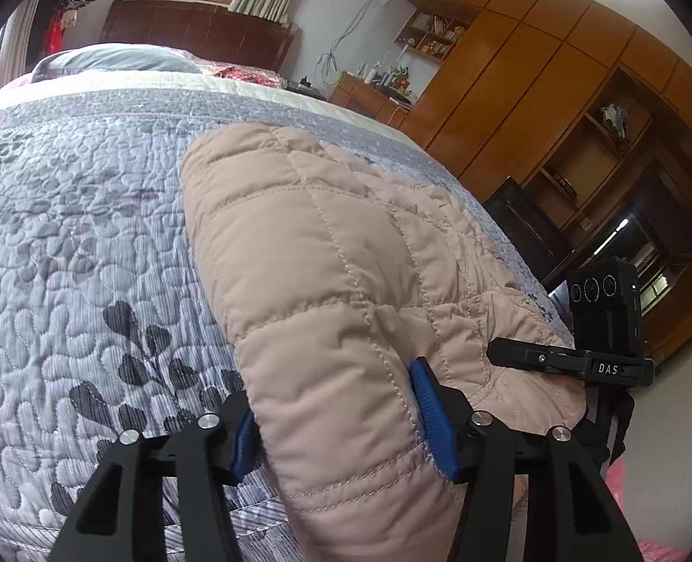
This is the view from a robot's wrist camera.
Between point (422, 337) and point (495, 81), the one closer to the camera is point (422, 337).
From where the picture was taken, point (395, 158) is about 625 mm away.
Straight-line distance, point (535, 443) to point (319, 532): 73 mm.
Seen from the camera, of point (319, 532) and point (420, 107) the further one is point (420, 107).
